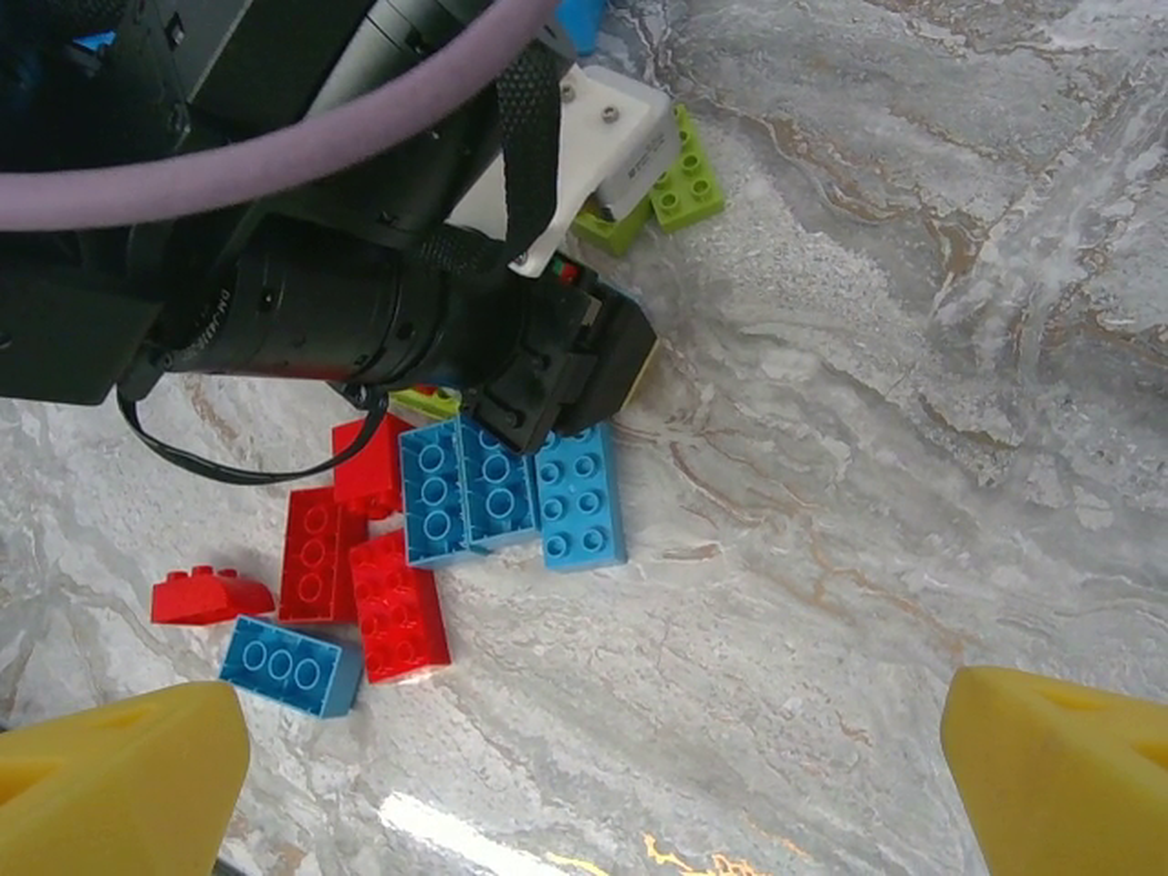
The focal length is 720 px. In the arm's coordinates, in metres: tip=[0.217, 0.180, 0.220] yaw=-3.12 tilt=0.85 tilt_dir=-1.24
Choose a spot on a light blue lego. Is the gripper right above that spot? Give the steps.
Light blue lego: at (431, 479)
Going straight down, the gripper lands at: (769, 700)
Offset right in the image: about -0.137 m
Offset up in the image: about 0.099 m
Image right, in the arm's axes = (cos(yaw), sin(yaw)) = (cos(-3.12), sin(-3.12)) = (-1.000, -0.022)
Image up, in the arm's axes = (-sin(yaw), cos(yaw)) = (0.022, -1.000)
Move = offset right * image right + offset up * image up = -0.137 * (-1.000, -0.022) + 0.099 * (0.022, -1.000) = (0.139, -0.096) m
Goal = tip + move = (0.217, 0.180) + (0.139, -0.096) = (0.356, 0.084) m
Distance to move = sqrt(0.139^2 + (-0.096)^2) = 0.169 m
Lined up (within 0.02 m)? 0.169 >= 0.02, so no
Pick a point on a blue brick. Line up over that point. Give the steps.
Blue brick: at (289, 667)
Going straight down, the gripper lands at: (769, 700)
Offset right in the image: about -0.217 m
Offset up in the image: about 0.020 m
Image right, in the arm's axes = (cos(yaw), sin(yaw)) = (cos(-3.12), sin(-3.12)) = (-1.000, -0.022)
Image up, in the arm's axes = (-sin(yaw), cos(yaw)) = (0.022, -1.000)
Move = offset right * image right + offset up * image up = -0.217 * (-1.000, -0.022) + 0.020 * (0.022, -1.000) = (0.217, -0.015) m
Goal = tip + move = (0.217, 0.180) + (0.217, -0.015) = (0.434, 0.165) m
Distance to move = sqrt(0.217^2 + (-0.015)^2) = 0.218 m
Lined up before moving (within 0.02 m)? 0.218 >= 0.02, so no
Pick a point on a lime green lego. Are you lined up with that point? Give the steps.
Lime green lego: at (614, 238)
Going straight down, the gripper lands at: (769, 700)
Offset right in the image: about -0.048 m
Offset up in the image: about 0.211 m
Image right, in the arm's axes = (cos(yaw), sin(yaw)) = (cos(-3.12), sin(-3.12)) = (-1.000, -0.022)
Image up, in the arm's axes = (-sin(yaw), cos(yaw)) = (0.022, -1.000)
Move = offset right * image right + offset up * image up = -0.048 * (-1.000, -0.022) + 0.211 * (0.022, -1.000) = (0.053, -0.210) m
Goal = tip + move = (0.217, 0.180) + (0.053, -0.210) = (0.270, -0.030) m
Distance to move = sqrt(0.053^2 + (-0.210)^2) = 0.217 m
Lined up (within 0.02 m)? 0.217 >= 0.02, so no
